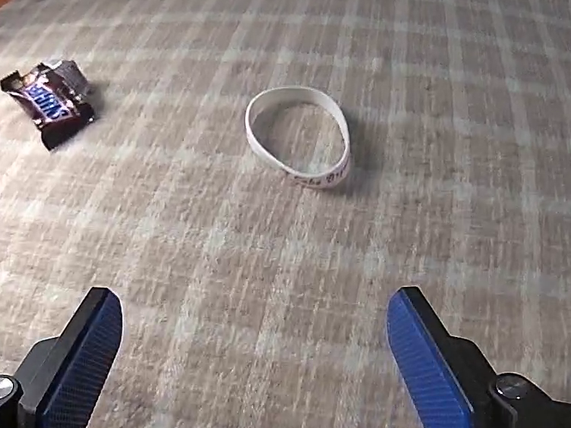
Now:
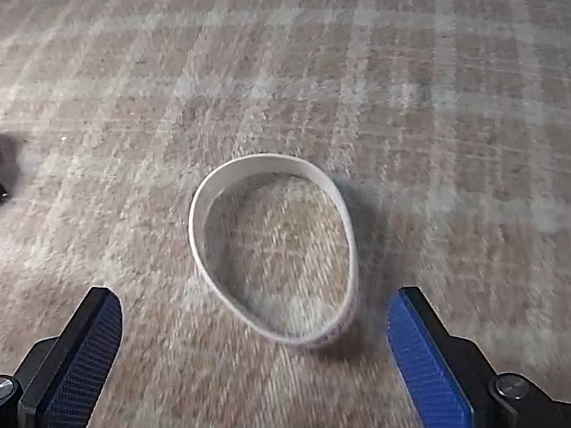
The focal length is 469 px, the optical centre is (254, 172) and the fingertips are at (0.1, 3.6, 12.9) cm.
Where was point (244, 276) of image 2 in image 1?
[279, 153]
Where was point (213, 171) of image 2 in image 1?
[256, 97]
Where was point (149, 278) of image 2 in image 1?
[215, 156]
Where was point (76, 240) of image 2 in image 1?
[158, 139]
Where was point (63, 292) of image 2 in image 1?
[150, 169]
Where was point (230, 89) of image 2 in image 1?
[263, 57]
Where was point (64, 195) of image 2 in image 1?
[145, 114]
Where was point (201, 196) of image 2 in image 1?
[250, 110]
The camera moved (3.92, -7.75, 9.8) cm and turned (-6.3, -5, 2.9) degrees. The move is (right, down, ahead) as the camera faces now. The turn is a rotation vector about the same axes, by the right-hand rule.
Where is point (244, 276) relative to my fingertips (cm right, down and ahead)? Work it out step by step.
Match in image 1: (279, 153)
Lens distortion: small
Corrected for the turn = (279, 153) rotated by (6.3, 5, -2.9) degrees = (319, 98)
Parallax in y = 98 - 276 = -178 px
Pixels from centre = 98 - 172 = -74 px
Depth = (focal length * move down - pixels from centre * move ahead) / parallax = (469 * (-7.75) - (-74) * 9.8) / (-178) = (-3634.75 - (-725.2)) / (-178) = -2909.55 / (-178) = 16.3 cm
Right of the camera = (x - centre x) * depth / focal length = (244 - 254) * 16.3 / 469 = -0.3 cm
Down from the camera = (y - centre y) * depth / focal length = (276 - 172) * 16.3 / 469 = 3.6 cm
From the fingertips = (right, down, depth) - fingertips = (-0.3, 3.6, 16.3) - (0.1, 3.6, 12.9) = (-0.4, 0.0, 3.4) cm
If I closed now, would that point be between the fingertips? no
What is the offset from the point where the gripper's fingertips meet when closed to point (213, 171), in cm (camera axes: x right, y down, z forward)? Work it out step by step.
Match in image 1: (256, 97)
Lens distortion: small
Corrected for the turn = (256, 97) rotated by (6.3, 5, -2.9) degrees = (292, 41)
Parallax in y = 41 - 171 = -130 px
Pixels from centre = 41 - 172 = -131 px
Depth = (focal length * move down - pixels from centre * move ahead) / parallax = (469 * (-7.75) - (-131) * 9.8) / (-130) = (-3634.75 - (-1283.8)) / (-130) = -2350.95 / (-130) = 18.1 cm
Right of the camera = (x - centre x) * depth / focal length = (213 - 254) * 18.1 / 469 = -1.6 cm
Down from the camera = (y - centre y) * depth / focal length = (171 - 172) * 18.1 / 469 = 0.0 cm
From the fingertips = (right, down, depth) - fingertips = (-1.6, 0.0, 18.1) - (0.1, 3.6, 12.9) = (-1.7, -3.6, 5.2) cm
If I closed now, would that point be between the fingertips? no
